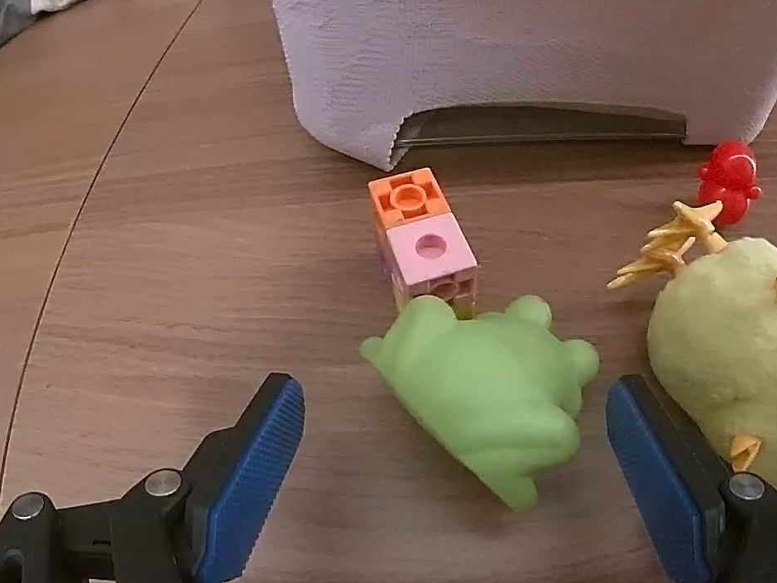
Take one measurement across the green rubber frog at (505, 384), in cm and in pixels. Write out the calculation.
Real size ≈ 4.9 cm
Edge pixels: (413, 299), (576, 450)
Apparent size = √((576 − 413)² + (450 − 299)²) = 222 px
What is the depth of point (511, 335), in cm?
11.6
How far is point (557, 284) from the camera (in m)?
0.177
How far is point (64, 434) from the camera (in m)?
0.133
